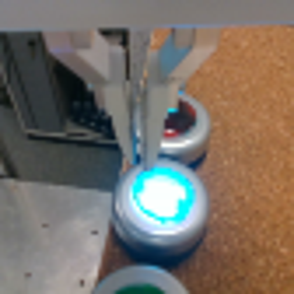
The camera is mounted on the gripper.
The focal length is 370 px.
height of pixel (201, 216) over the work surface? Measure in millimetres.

Approx. 38 millimetres.

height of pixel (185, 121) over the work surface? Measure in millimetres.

Approx. 41 millimetres.

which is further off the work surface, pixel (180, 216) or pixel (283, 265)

Pixel (180, 216).

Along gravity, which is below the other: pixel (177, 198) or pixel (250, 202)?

Pixel (250, 202).

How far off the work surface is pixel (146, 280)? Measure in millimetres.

Approx. 37 millimetres.

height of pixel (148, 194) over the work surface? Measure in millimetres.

Approx. 45 millimetres.

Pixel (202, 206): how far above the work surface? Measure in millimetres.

Approx. 39 millimetres.

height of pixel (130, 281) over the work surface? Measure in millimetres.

Approx. 37 millimetres.

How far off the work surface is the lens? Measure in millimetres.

Approx. 256 millimetres.

